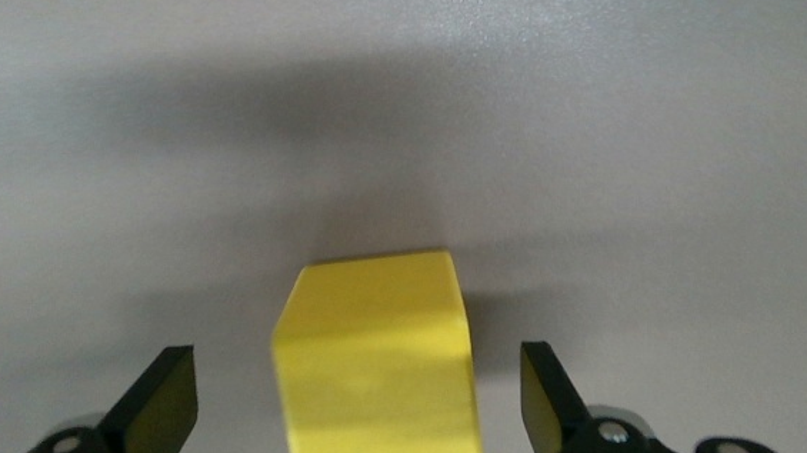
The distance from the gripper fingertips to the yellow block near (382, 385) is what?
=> 0.028m
